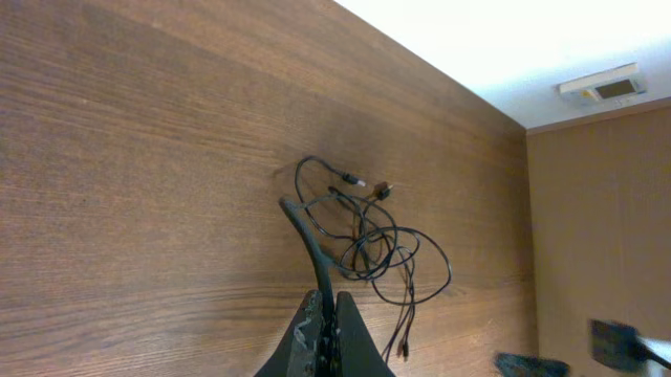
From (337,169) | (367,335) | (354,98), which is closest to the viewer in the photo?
(367,335)

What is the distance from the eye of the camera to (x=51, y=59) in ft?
0.85

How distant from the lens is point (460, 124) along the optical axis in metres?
0.69

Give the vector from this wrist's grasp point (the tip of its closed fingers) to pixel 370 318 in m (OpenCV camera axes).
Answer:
(0.047, 0.141, 0.363)

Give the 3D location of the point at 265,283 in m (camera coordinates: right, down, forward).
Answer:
(-0.075, 0.099, 0.359)

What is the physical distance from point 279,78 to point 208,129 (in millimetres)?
113

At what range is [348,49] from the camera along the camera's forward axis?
1.589 ft

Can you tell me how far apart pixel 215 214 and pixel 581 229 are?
876mm

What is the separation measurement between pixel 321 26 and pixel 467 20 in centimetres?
22.8

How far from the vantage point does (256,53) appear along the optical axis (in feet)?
1.25

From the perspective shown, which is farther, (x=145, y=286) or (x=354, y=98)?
(x=354, y=98)

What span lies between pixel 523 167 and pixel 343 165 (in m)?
0.66

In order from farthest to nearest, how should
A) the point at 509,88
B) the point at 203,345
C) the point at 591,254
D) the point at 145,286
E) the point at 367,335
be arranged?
the point at 591,254, the point at 509,88, the point at 203,345, the point at 145,286, the point at 367,335

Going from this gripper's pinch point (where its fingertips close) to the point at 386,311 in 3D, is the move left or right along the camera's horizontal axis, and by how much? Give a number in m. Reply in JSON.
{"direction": "right", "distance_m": 0.071}

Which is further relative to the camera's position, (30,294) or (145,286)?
(145,286)

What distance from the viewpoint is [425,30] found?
539 mm

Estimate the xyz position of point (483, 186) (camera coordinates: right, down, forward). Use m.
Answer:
(0.316, -0.005, 0.728)

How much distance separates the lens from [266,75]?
1.272 ft

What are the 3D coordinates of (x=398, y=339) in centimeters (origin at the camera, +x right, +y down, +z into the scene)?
(9.0, 21.8, 49.1)

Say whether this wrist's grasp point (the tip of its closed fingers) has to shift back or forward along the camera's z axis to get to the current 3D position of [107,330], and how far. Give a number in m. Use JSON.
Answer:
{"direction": "forward", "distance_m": 0.168}

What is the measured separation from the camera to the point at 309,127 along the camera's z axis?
42.3cm

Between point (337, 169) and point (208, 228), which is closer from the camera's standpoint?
point (208, 228)

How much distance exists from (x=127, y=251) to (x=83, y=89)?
135 millimetres

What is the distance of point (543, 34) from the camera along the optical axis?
21.12 inches

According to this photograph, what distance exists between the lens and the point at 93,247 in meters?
0.26

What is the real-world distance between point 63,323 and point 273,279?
0.582 feet

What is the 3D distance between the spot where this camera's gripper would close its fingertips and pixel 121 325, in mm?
255
